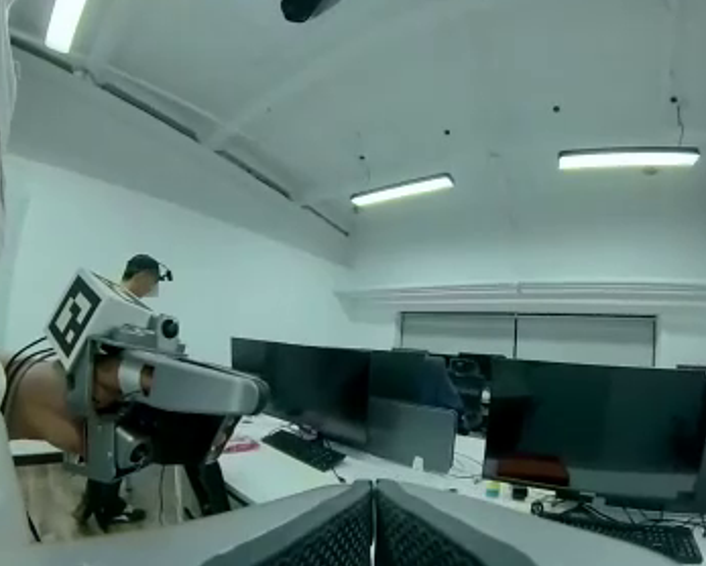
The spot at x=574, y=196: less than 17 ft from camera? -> Yes.
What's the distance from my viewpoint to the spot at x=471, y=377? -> 11.3 ft.
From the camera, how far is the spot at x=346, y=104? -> 10.2 ft.
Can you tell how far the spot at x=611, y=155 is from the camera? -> 6.9 ft.
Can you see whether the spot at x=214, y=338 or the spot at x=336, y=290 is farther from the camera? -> The spot at x=336, y=290.
